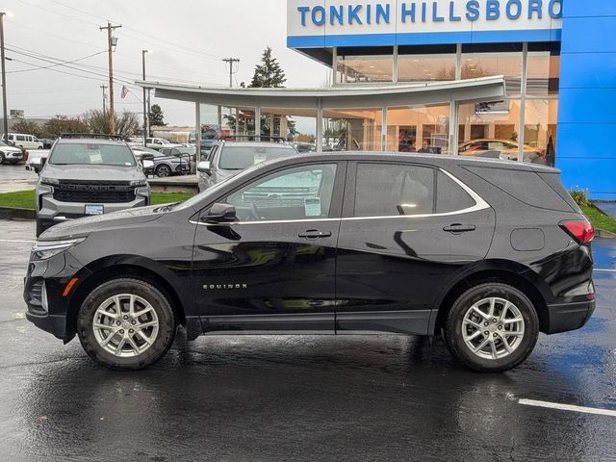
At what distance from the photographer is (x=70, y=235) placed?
5312 mm

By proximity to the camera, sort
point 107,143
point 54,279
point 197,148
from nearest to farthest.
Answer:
point 54,279 < point 107,143 < point 197,148

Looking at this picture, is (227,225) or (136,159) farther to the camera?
(136,159)

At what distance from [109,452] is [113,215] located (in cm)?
231

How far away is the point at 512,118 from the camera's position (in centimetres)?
2448

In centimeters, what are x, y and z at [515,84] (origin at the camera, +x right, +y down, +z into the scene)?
(771, -546, 2472)

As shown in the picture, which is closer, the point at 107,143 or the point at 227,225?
the point at 227,225

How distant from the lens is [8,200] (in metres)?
17.8

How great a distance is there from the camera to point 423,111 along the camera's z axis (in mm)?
22578

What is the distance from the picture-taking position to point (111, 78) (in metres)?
50.5

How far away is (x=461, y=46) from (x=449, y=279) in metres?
21.8

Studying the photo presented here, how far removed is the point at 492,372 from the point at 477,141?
2001cm

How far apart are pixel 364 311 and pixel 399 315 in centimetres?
29

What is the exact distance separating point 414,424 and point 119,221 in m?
2.76

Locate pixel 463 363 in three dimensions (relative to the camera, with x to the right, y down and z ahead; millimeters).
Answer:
(1266, 1078, 5418)

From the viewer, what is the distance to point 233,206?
17.3 ft

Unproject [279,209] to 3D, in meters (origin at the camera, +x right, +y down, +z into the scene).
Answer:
(-0.23, -0.18, 5.39)

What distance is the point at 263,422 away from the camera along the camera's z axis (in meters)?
4.39

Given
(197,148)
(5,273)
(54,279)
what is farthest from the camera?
(197,148)

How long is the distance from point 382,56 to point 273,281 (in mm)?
22395

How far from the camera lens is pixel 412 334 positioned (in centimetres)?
534

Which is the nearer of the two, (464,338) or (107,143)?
(464,338)

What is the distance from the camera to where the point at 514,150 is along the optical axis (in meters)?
24.4
